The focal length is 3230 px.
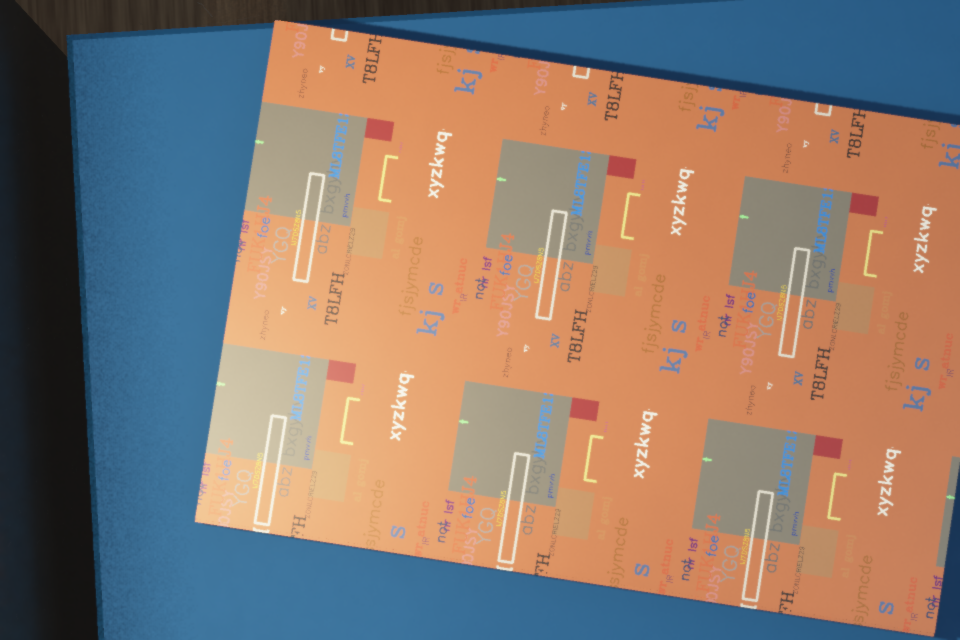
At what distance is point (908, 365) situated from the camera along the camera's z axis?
0.945 metres

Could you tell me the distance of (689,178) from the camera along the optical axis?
948mm

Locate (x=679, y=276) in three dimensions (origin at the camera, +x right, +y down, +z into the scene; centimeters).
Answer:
(5.8, -1.3, 94.7)

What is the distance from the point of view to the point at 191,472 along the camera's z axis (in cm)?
95.6

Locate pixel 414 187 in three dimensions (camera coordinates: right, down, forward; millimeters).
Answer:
(-19, -39, 948)

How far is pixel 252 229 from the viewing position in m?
0.948

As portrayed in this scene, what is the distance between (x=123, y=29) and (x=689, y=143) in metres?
0.806

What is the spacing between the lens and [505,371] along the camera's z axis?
945 millimetres

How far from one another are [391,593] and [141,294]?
116mm

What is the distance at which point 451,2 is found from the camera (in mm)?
1709

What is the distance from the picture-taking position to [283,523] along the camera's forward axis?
0.943 m

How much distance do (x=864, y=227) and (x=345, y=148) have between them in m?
0.154

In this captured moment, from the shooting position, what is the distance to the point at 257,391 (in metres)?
0.945

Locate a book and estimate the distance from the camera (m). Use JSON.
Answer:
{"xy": [594, 330], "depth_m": 0.946}

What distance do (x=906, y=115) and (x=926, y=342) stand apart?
2.74 inches
